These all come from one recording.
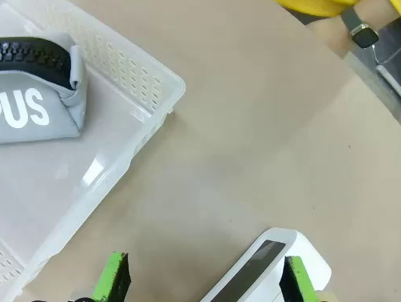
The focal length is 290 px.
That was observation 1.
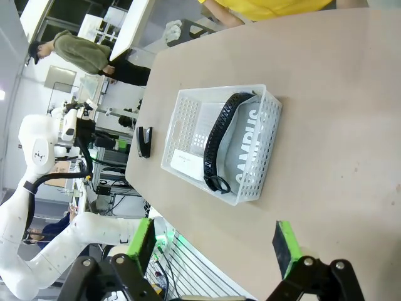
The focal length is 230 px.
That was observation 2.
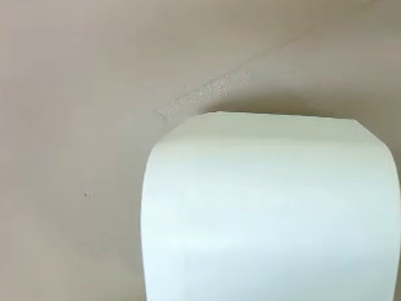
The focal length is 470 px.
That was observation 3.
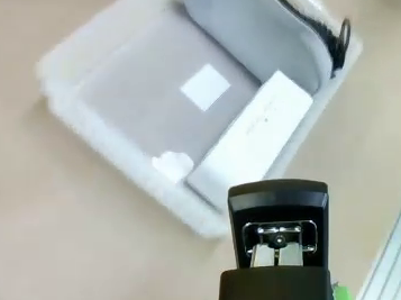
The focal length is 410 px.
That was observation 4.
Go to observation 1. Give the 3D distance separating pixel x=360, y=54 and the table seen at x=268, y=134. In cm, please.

141.8 cm

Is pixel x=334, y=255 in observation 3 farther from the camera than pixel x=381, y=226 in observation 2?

no

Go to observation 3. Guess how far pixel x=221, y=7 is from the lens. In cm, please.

13.8 cm

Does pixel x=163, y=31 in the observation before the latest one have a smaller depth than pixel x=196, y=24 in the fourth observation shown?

yes

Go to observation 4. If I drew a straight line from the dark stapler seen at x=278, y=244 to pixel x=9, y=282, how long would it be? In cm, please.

27.2 cm

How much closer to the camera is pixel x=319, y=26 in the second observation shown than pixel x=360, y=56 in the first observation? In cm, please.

98.3 cm

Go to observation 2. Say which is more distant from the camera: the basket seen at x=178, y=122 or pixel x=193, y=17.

pixel x=193, y=17

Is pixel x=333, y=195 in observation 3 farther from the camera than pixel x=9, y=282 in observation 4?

no

